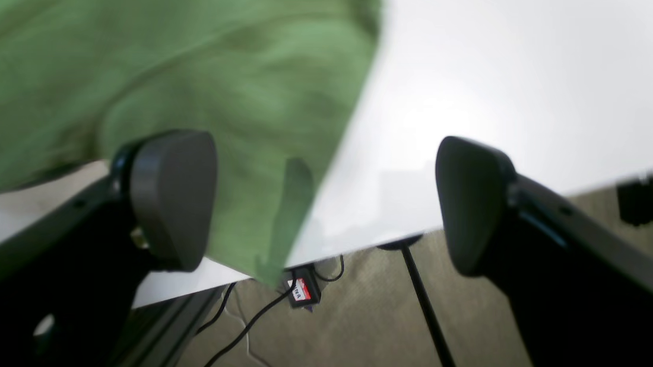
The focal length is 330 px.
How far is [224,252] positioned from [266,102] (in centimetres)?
11.0

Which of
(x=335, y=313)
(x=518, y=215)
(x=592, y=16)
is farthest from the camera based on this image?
(x=335, y=313)

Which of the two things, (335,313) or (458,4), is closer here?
(458,4)

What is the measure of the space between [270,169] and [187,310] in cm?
30.2

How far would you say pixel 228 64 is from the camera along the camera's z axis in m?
0.195

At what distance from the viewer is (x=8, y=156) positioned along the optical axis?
0.221m

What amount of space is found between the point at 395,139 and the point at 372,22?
69 mm

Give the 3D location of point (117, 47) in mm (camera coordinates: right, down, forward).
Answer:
(-130, -84, 200)

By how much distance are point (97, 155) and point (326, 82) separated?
158mm

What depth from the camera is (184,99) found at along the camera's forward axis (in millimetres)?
204

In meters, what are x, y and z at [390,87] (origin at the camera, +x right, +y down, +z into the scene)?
(0.039, -0.058, 0.198)

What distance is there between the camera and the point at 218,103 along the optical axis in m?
0.203

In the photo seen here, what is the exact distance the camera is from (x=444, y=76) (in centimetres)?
19.5

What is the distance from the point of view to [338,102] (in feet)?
0.655

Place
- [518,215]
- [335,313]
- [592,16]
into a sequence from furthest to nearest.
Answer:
[335,313], [592,16], [518,215]

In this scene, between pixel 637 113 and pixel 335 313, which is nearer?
pixel 637 113

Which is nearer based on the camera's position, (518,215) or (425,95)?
(518,215)

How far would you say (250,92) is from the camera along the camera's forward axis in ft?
0.652

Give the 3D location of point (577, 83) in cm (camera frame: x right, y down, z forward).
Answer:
(14.8, -5.9, 19.2)

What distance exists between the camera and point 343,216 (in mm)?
221

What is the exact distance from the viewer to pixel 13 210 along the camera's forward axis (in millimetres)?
234

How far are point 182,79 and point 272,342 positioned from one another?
108.7cm

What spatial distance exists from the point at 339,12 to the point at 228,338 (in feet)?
3.770
